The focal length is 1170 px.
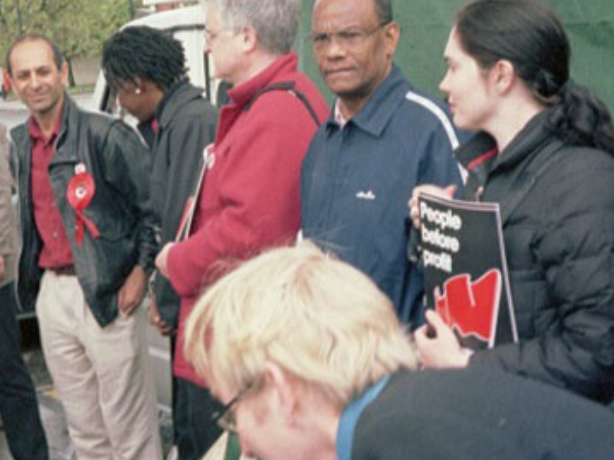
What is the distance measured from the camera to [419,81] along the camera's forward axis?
424cm

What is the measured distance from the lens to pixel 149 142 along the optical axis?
15.3 ft

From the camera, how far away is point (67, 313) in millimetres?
4529

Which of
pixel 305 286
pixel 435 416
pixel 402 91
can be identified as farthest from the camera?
pixel 402 91

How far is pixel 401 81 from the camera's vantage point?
3369mm

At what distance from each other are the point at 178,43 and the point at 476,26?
1873 millimetres

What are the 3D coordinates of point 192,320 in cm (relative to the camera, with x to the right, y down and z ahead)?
(-18, 14, 186)

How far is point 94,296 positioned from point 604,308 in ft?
7.85

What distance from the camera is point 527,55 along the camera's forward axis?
8.87 feet

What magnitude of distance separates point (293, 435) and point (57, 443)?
4.49 meters

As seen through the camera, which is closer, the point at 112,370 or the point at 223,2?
the point at 223,2

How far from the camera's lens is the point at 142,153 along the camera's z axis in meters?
4.47

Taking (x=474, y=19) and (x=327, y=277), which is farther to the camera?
(x=474, y=19)

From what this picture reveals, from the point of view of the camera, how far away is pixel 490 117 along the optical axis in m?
2.75

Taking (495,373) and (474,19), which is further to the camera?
(474,19)

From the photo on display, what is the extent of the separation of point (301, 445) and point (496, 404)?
14.8 inches

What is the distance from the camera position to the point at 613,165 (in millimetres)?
2568

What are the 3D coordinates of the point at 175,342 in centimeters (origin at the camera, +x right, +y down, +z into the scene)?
(-48, 41, 425)

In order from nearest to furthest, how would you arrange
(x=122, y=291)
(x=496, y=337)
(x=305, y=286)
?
(x=305, y=286)
(x=496, y=337)
(x=122, y=291)

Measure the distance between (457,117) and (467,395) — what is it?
137 cm

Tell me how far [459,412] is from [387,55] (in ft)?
6.80

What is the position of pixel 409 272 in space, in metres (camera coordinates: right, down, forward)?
(0.28, 0.12, 3.24)

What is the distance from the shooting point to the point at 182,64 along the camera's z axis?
4.29m
